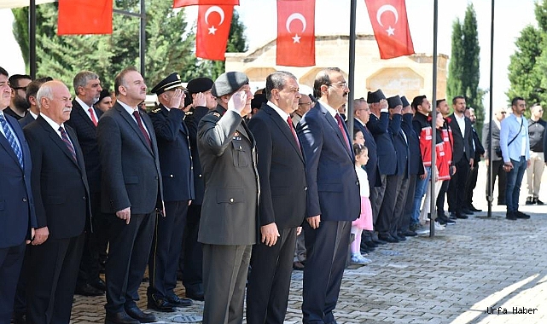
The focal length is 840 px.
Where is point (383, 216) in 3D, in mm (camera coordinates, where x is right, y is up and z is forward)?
(1473, -725, 11297)

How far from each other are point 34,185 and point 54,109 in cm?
60

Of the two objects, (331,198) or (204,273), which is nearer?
(204,273)

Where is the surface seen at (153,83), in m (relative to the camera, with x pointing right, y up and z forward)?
(-5.53, 3.59, 38.78)

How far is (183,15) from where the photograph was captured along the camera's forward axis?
39.7m

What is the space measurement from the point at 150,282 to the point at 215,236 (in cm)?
207

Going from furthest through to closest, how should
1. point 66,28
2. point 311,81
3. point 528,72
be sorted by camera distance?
1. point 528,72
2. point 311,81
3. point 66,28

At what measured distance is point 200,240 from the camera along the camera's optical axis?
17.9 ft

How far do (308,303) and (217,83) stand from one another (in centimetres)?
195

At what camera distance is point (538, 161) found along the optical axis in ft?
57.0

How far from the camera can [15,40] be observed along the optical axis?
1473 inches

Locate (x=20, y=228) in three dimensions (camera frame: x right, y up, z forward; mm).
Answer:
(-1610, -421, 5379)

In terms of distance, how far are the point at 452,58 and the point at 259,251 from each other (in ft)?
125

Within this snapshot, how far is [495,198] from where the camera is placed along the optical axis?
752 inches

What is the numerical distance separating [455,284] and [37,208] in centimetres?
466

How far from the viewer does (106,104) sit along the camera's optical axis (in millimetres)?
8422

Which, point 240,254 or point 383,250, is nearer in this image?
point 240,254

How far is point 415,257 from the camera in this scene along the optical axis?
34.0 ft

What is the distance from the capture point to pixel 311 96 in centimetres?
961

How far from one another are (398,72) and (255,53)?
5.74 meters

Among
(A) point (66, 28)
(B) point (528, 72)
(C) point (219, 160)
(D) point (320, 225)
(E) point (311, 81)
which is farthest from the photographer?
(B) point (528, 72)

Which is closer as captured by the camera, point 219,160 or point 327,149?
point 219,160

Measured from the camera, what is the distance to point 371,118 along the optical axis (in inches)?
431
